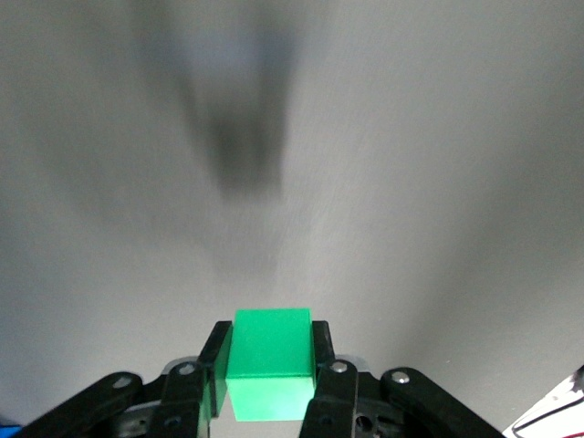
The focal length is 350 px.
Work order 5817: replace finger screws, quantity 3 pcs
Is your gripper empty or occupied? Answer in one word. Occupied
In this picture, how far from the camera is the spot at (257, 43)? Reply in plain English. That's 0.162 m.
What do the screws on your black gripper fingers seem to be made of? Shiny metal
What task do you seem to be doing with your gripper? Gripping a green block
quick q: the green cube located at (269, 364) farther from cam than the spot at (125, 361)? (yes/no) no
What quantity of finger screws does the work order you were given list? 3 pcs
